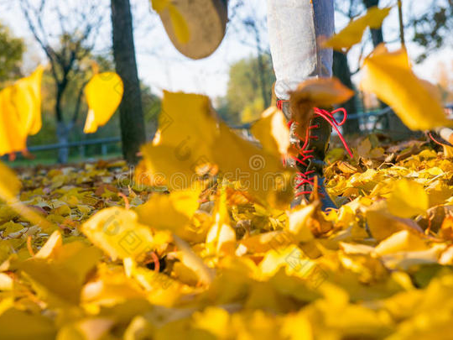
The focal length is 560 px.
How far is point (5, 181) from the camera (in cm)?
73.8
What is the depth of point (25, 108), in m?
0.807
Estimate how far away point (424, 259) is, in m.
0.746
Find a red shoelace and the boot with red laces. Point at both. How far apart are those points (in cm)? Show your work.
Red shoelace: at (309, 151), depth ~ 104.7 cm
Boot with red laces: at (312, 153), depth ~ 107.0 cm
Difference in the image plane ~ 0.9 cm
Depth difference = 107.0 - 104.7 = 2.3 cm
Straight-line distance = sqrt(difference in the image plane**2 + depth difference**2) = sqrt(0.9**2 + 2.3**2) = 2.5 cm
